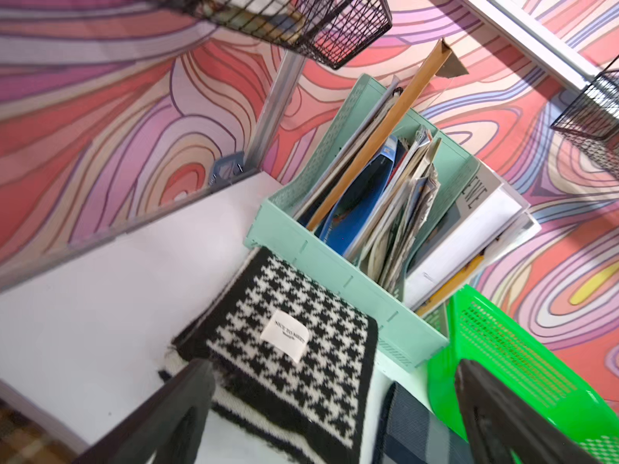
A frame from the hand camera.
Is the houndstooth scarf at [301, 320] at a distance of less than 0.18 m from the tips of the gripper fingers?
no
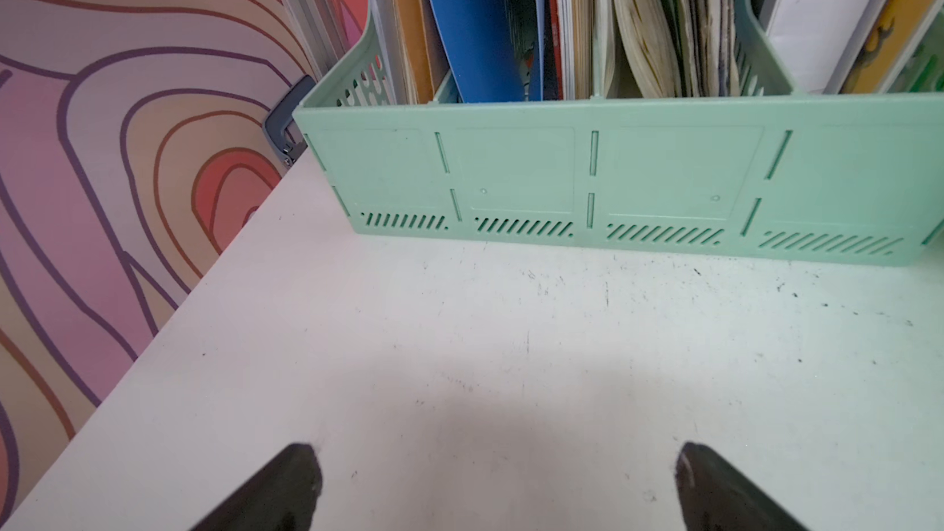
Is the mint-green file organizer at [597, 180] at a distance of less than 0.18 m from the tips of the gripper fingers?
yes
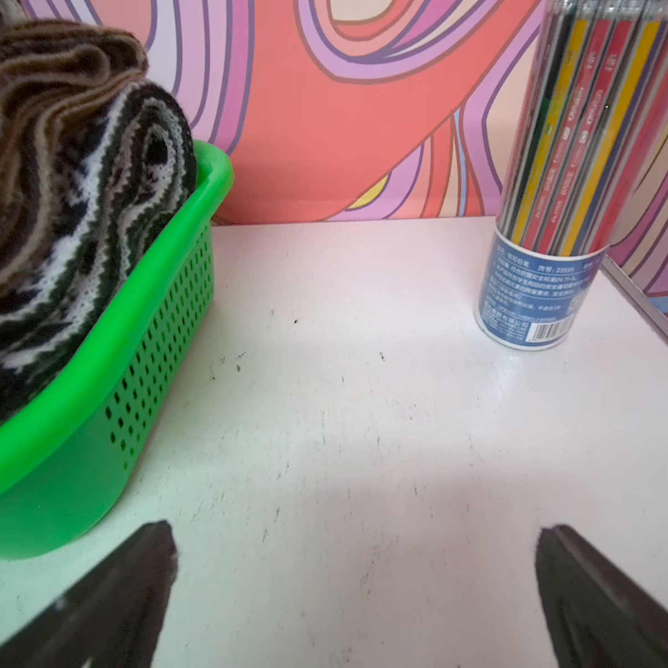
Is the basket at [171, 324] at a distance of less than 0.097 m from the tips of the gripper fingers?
no
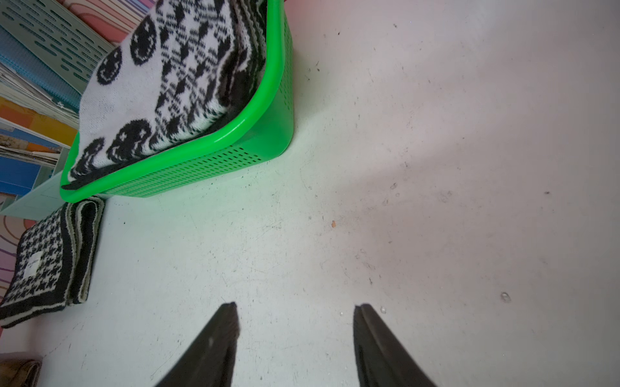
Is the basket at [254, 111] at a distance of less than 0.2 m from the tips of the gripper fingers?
yes
